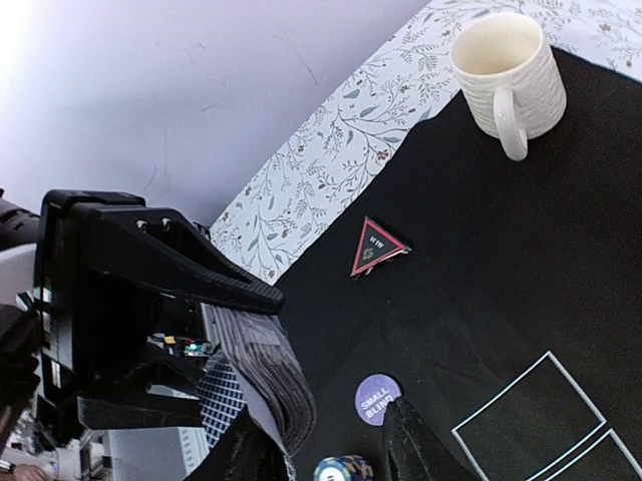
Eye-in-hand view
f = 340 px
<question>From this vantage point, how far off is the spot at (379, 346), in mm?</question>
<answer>301 mm</answer>
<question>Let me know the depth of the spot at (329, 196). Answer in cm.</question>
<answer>42.7 cm</answer>
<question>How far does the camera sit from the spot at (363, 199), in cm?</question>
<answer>38.5 cm</answer>
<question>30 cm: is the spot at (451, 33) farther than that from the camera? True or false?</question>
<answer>true</answer>
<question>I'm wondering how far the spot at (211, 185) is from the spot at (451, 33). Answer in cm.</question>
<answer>49.6 cm</answer>
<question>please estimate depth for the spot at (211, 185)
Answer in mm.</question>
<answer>633 mm</answer>
